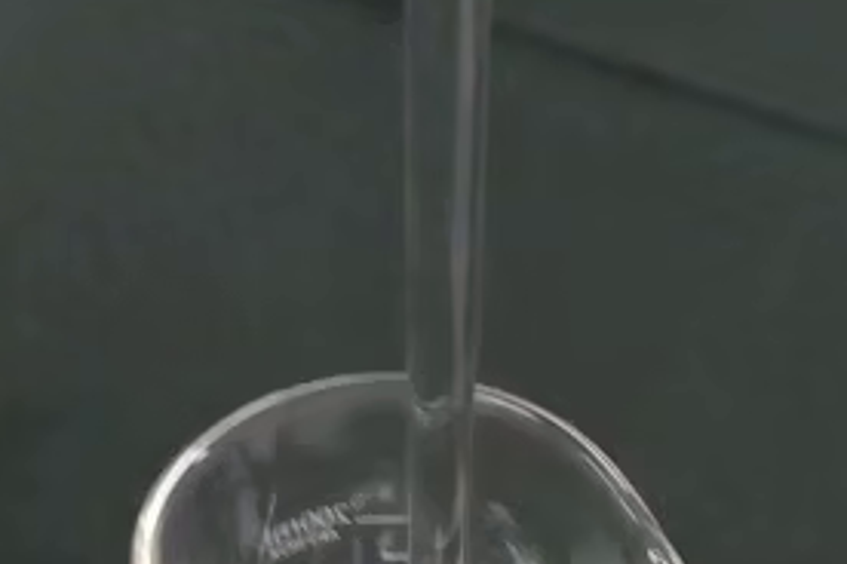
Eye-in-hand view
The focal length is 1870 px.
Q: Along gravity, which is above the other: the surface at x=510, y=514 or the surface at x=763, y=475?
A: the surface at x=510, y=514
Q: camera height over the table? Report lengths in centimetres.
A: roughly 27.6 centimetres
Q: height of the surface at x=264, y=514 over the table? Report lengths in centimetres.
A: roughly 7.8 centimetres
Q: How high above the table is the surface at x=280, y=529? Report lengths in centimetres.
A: roughly 7.3 centimetres
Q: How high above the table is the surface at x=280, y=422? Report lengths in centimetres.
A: roughly 9.2 centimetres
